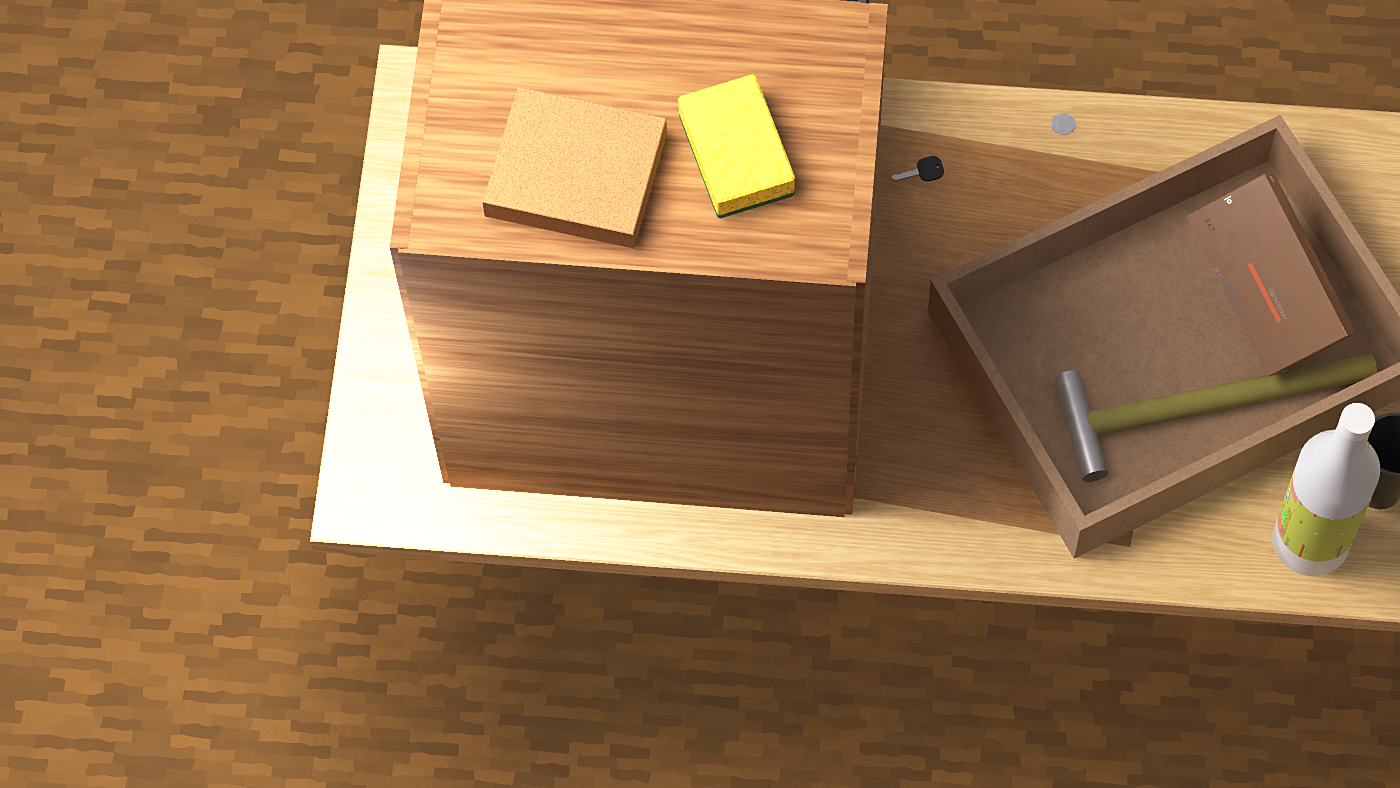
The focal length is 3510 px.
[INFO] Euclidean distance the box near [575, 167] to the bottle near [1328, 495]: 0.79 meters
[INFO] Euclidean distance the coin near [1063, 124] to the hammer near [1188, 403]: 0.34 meters
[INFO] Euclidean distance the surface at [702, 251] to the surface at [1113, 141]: 0.77 meters
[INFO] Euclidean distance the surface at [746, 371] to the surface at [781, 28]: 0.31 meters
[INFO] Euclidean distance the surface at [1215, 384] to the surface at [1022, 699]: 0.65 meters
